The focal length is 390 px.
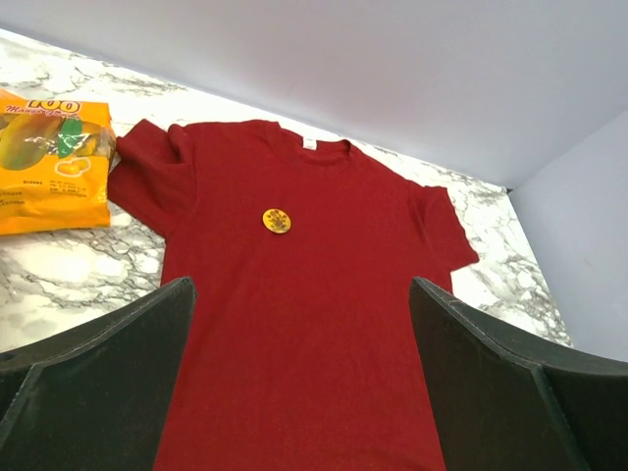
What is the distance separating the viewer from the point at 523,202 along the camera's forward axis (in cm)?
98.9

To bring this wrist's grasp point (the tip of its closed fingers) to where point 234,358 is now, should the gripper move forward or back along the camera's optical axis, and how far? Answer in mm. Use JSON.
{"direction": "forward", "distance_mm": 305}

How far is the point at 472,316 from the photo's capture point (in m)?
0.103

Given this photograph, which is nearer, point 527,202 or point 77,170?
point 77,170

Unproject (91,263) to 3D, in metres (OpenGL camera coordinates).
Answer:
(-0.258, -0.027, -0.437)

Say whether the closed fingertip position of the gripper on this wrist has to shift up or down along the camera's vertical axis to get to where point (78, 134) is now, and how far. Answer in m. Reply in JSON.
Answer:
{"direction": "up", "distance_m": 0.137}

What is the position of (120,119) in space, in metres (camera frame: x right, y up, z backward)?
(-0.287, 0.176, -0.556)

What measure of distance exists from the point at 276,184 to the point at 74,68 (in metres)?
0.345

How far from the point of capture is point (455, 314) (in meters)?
0.104

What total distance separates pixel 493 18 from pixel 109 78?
23.99 inches

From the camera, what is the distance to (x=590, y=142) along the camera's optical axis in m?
0.859

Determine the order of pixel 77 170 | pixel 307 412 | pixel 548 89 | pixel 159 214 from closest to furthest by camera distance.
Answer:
pixel 77 170 < pixel 307 412 < pixel 159 214 < pixel 548 89

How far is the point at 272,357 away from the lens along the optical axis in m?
0.476

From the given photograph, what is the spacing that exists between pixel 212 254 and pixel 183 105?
0.916ft

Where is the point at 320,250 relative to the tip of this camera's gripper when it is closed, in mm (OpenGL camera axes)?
(12, 2, -448)

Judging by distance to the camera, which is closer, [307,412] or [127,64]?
[307,412]

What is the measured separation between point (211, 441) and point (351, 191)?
0.458 m

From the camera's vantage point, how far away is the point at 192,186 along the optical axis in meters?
0.536

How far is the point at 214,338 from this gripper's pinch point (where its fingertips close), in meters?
0.342

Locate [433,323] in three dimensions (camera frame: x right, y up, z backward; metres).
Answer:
(0.037, -0.026, -0.122)

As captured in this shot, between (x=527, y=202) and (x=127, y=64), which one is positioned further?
(x=527, y=202)

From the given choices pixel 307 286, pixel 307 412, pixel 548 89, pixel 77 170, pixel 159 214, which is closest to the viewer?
pixel 77 170

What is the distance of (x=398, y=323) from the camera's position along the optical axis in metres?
0.594

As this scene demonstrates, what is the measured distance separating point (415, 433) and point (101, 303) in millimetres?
425

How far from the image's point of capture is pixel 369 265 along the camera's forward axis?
0.628 m

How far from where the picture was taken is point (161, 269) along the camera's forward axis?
471 millimetres

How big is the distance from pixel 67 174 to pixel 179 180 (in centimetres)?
14.0
